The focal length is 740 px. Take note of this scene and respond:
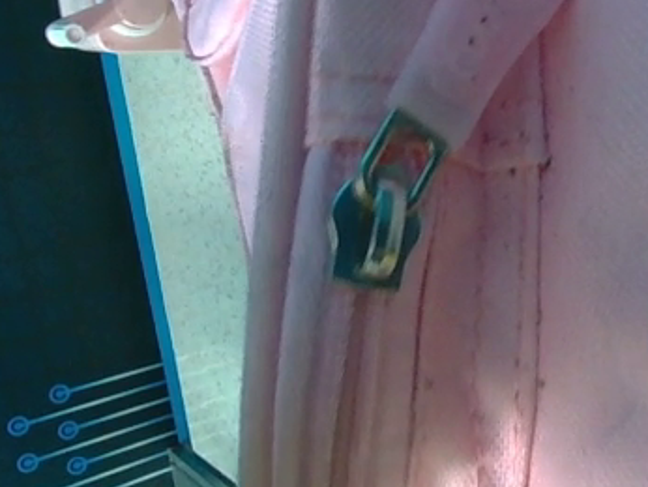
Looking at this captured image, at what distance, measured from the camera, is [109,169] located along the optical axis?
73.9 cm

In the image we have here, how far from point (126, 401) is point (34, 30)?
0.356 metres

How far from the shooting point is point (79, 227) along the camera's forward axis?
0.728 meters

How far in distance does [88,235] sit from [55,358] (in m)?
0.119

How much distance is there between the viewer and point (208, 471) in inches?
26.95

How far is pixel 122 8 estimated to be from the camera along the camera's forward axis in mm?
405

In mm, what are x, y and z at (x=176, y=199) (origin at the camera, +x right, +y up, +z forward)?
(-112, 34, 597)

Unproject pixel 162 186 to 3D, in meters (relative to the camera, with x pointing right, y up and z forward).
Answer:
(-0.129, 0.046, 0.623)

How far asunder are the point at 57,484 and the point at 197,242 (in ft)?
1.040

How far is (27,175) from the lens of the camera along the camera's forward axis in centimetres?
70.4

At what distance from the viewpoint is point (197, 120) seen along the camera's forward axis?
52.4cm

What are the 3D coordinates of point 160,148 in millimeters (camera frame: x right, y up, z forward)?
(-127, 74, 607)

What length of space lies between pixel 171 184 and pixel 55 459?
0.312 meters

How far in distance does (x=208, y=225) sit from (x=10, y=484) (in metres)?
0.349

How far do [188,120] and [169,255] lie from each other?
14.4 cm

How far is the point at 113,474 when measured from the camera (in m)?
0.754

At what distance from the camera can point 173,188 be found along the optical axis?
0.596 m

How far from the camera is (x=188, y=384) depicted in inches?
26.79
